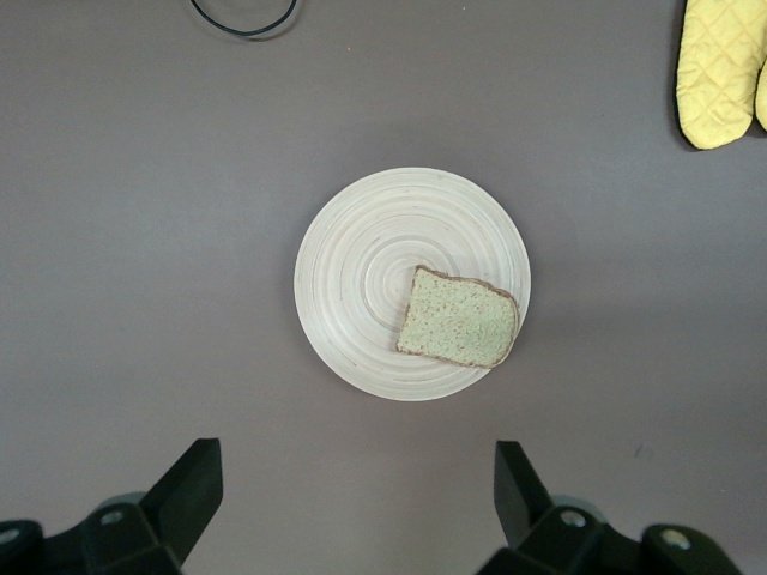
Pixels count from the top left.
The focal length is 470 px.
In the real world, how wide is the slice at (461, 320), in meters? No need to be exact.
about 0.14 m

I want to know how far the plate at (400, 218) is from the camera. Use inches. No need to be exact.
about 24 in

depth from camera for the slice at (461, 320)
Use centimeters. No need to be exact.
about 60 cm

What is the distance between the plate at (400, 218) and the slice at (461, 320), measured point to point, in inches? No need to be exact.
about 6 in

